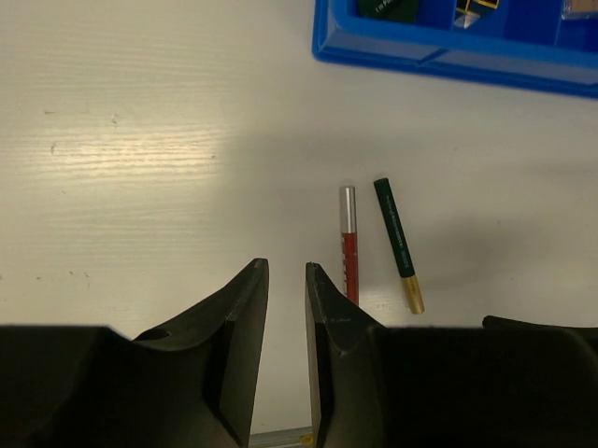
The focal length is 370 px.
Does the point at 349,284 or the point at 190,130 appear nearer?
the point at 190,130

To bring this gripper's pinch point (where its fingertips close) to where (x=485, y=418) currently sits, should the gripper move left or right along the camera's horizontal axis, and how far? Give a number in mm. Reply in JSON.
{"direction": "right", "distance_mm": 21}

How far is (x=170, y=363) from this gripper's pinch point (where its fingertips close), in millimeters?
99

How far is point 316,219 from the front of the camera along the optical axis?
32.0 cm

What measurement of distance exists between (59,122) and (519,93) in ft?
1.275

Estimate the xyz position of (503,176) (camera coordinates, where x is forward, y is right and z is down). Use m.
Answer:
(0.343, 0.192, -0.048)

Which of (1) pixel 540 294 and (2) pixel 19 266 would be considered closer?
(2) pixel 19 266

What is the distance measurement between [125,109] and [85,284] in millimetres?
144

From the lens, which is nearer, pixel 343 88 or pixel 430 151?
pixel 343 88

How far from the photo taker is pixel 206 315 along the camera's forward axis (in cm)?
8.8

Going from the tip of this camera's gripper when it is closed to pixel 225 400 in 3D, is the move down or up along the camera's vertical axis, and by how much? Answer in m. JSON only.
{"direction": "down", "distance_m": 0.025}

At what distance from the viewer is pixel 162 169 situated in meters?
0.291

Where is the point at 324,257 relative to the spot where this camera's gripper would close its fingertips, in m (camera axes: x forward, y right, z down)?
(0.178, 0.029, 0.010)

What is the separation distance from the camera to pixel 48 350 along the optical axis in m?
0.033

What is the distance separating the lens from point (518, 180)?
0.347 m

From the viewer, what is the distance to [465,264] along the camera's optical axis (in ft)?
1.160

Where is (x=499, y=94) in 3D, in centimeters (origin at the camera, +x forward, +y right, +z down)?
(32.8, 18.1, -12.0)

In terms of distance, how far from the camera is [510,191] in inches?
13.69

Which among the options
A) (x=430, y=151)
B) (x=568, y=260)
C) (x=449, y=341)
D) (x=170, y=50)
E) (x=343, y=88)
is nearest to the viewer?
(x=449, y=341)

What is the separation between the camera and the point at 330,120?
0.307m

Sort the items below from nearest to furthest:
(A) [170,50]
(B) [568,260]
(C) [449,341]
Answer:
(C) [449,341] < (A) [170,50] < (B) [568,260]

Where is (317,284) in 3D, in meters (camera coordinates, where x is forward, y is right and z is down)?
(0.113, 0.006, 0.017)

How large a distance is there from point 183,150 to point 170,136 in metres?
0.014

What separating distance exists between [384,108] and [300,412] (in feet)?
0.957

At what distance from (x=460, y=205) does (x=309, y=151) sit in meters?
0.151

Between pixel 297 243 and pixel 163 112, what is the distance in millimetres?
151

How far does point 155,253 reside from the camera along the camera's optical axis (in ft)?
0.989
